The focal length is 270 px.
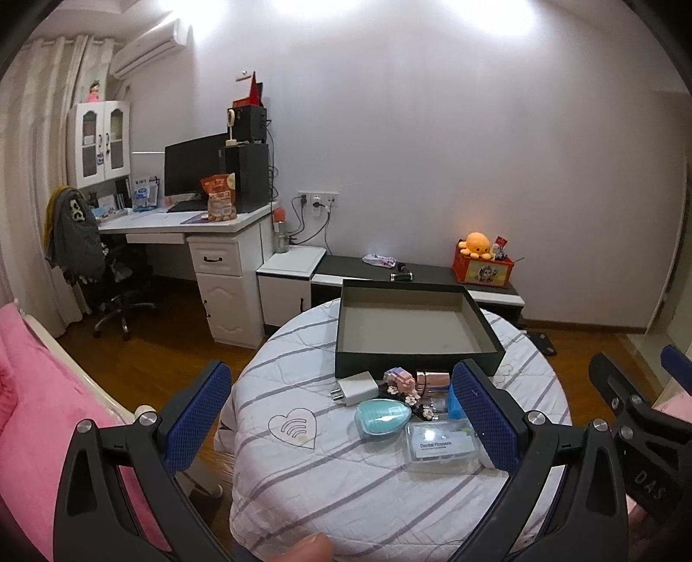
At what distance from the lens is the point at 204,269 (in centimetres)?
122.7

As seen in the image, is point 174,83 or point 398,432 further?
point 174,83

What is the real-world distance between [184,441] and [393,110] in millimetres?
1569

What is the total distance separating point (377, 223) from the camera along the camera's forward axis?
1.532 meters

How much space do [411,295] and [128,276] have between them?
5.746ft

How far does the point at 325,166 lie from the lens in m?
1.427

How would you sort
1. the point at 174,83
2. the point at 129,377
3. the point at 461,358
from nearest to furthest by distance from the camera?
the point at 461,358 < the point at 129,377 < the point at 174,83

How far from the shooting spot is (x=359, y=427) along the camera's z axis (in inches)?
12.32

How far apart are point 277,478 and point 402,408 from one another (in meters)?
0.179

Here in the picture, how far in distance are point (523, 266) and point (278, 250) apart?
159.6 centimetres

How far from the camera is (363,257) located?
1.640m

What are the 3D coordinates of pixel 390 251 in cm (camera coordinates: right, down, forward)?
(31.2, -19.9, 159.6)

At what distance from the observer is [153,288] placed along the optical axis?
1884mm

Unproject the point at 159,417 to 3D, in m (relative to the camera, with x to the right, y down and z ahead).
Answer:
(-0.059, 0.043, 0.064)

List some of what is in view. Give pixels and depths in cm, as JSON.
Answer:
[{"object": "teal egg-shaped case", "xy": [383, 417], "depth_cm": 30.0}, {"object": "monitor", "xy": [194, 166], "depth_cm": 136.1}, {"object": "white charger plug", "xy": [356, 385], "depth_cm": 35.7}]

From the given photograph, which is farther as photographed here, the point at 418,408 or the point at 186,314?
the point at 186,314

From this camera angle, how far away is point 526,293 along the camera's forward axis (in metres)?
1.540

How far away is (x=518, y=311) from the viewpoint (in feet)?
4.028
